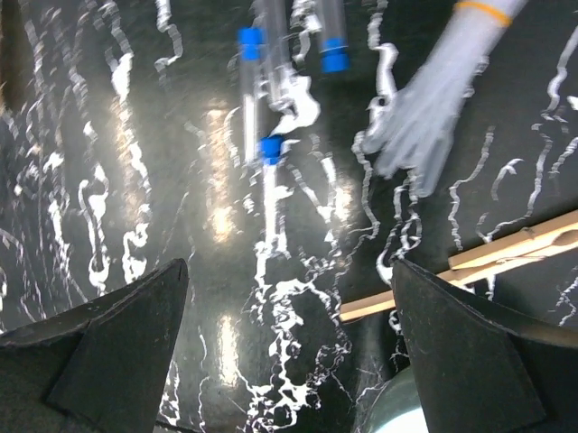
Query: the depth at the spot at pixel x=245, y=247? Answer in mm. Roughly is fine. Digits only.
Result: 275
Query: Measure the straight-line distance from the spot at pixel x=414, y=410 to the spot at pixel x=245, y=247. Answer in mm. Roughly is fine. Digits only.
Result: 157
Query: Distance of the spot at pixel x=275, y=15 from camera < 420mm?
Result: yes
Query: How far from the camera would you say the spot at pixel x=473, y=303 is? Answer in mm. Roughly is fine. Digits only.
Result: 93
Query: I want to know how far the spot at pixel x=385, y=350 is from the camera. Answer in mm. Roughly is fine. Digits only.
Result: 283
